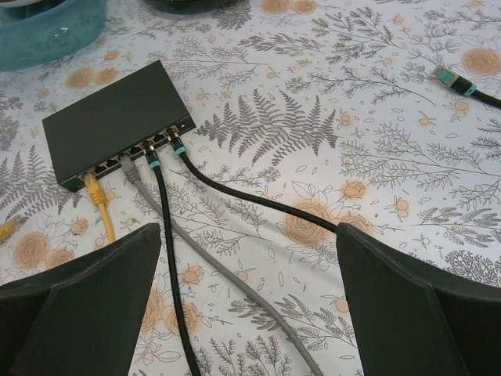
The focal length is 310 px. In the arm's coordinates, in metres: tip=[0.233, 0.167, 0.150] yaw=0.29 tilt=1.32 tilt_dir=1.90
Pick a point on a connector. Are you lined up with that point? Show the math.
Connector: pixel (463, 86)
Spot straight below the gripper: (276, 279)
Error right in the image: about 0.200 m
Error up in the image: about 0.183 m
Image right, in the arm's axes = (cos(yaw), sin(yaw)) = (cos(0.29), sin(0.29)) = (0.958, 0.286)
Image up, in the arm's axes = (-sin(yaw), cos(yaw)) = (-0.286, 0.958)
Move = error right * image right + error up * image up = 0.200 * (0.958, 0.286) + 0.183 * (-0.286, 0.958) = (0.139, 0.233) m
Goal = tip + move = (0.233, 0.167) + (0.139, 0.233) = (0.372, 0.400) m
Length of the move = sqrt(0.139^2 + 0.233^2) = 0.271 m
Lined up (within 0.02 m)? 0.271 >= 0.02, so no
